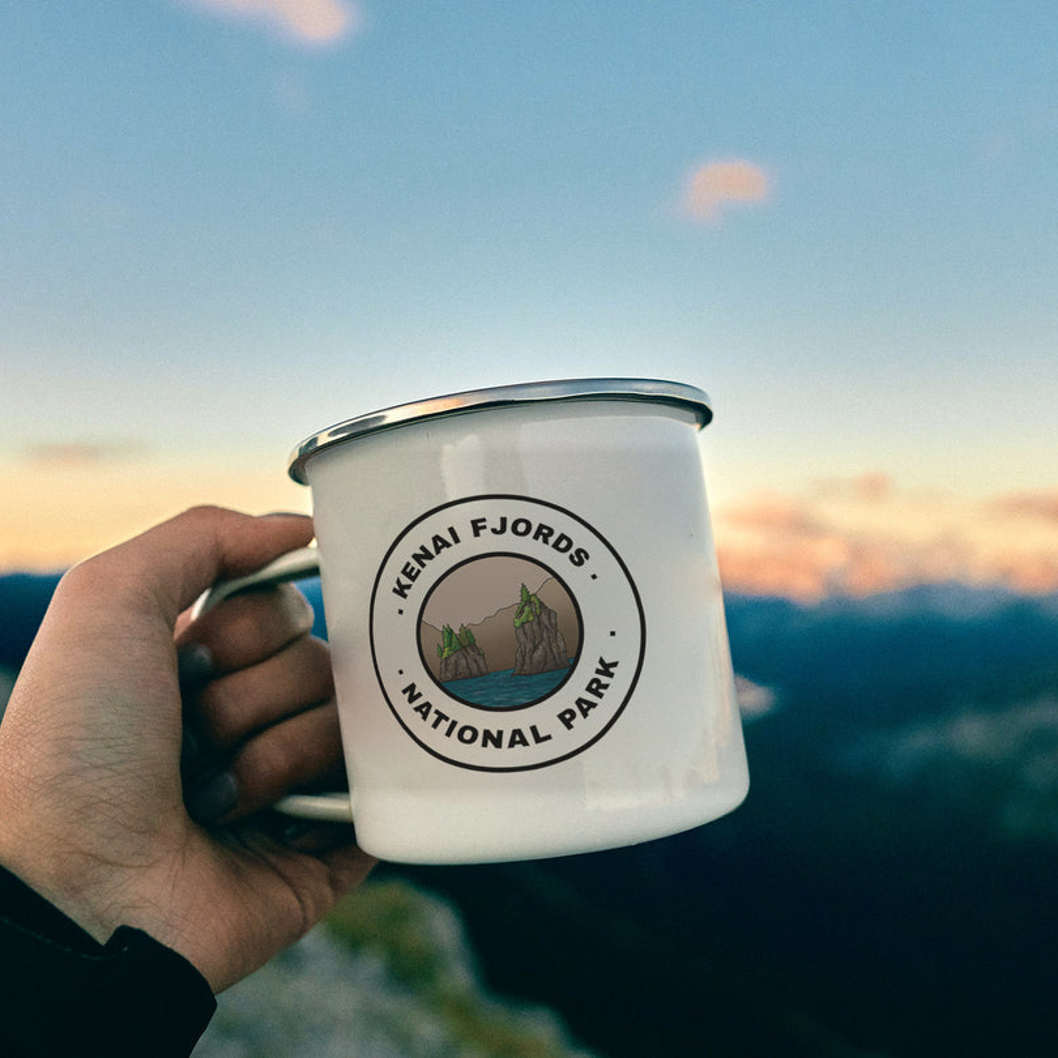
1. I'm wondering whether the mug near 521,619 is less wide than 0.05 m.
No.
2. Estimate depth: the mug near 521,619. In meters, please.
I'd estimate 0.170 m.
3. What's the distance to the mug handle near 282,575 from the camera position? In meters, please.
The depth is 0.221 m.
